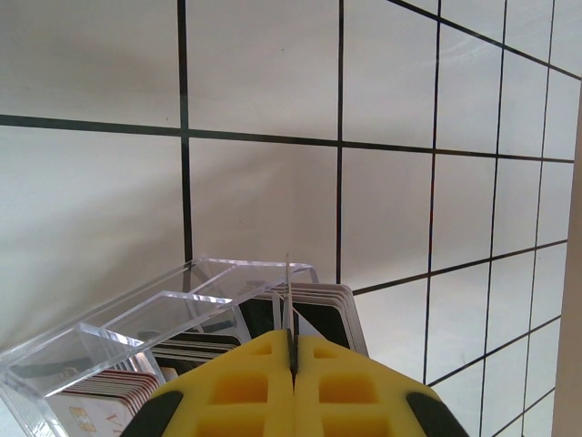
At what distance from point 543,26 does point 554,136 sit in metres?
0.118

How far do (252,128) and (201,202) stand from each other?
1.91 inches

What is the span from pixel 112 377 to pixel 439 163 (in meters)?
0.267

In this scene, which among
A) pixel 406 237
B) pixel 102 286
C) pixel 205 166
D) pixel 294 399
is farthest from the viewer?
pixel 406 237

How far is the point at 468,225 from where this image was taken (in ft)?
1.062

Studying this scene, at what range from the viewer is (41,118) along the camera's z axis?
141 millimetres

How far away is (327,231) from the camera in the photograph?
23.0 centimetres

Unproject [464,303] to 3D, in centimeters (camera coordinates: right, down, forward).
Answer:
(16.2, 7.7, 33.0)

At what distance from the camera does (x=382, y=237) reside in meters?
0.260

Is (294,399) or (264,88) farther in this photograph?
(264,88)

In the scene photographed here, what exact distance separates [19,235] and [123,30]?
9.5cm

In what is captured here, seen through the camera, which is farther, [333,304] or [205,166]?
[205,166]

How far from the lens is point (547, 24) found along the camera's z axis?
37.6 centimetres

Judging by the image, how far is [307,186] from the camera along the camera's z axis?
21.8 centimetres

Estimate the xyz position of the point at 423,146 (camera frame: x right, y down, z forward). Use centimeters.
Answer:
(10.3, -5.7, 27.7)

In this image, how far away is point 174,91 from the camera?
16.9 cm

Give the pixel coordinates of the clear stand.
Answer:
(183, 300)

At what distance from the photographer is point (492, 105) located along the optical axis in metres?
0.329
